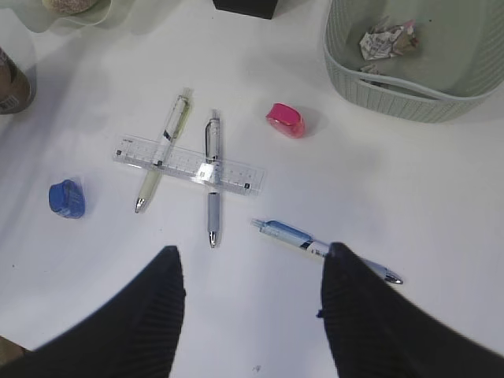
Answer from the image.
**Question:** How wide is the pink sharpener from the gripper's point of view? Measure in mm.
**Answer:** 41

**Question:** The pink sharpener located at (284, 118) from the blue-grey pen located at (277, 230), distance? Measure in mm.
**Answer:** 110

